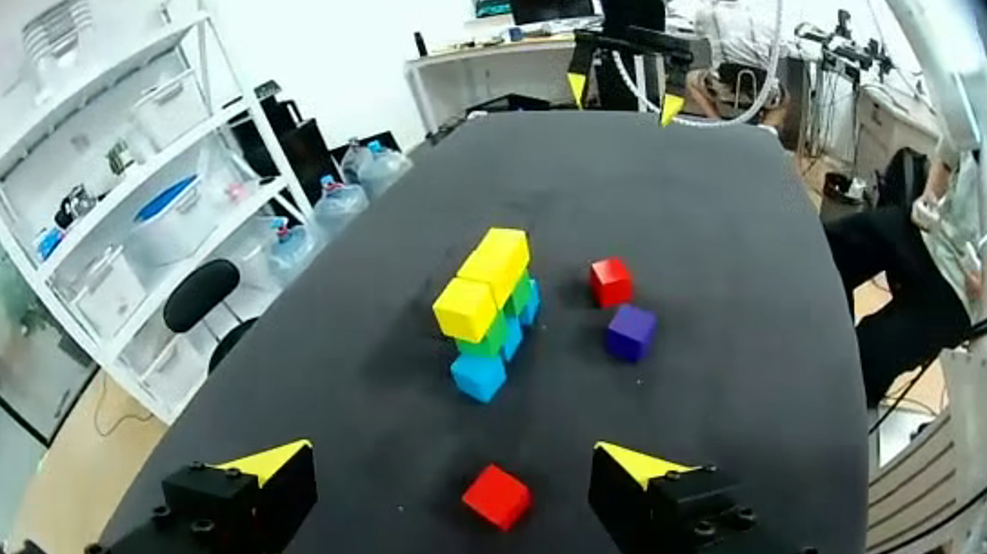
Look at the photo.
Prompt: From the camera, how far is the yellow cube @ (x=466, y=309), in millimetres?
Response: 253

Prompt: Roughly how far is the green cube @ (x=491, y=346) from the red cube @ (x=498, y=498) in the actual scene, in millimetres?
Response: 111

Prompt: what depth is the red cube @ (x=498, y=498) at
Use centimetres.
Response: 21.4

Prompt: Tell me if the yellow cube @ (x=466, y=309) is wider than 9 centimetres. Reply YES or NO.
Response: NO

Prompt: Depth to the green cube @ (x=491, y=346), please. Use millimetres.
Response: 280

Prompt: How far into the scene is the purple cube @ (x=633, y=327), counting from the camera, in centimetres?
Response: 27.3

